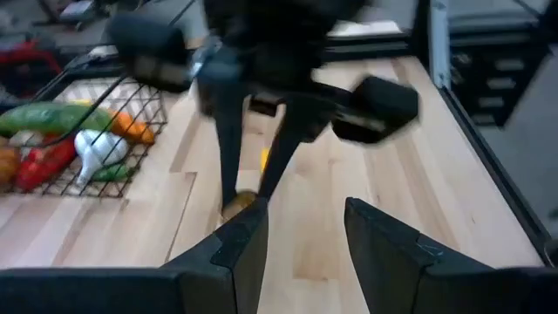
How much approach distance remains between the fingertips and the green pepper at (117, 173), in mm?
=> 254 mm more.
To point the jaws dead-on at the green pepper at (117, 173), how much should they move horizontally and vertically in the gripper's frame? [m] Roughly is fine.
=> Move the gripper 0.23 m left and 0.09 m down.
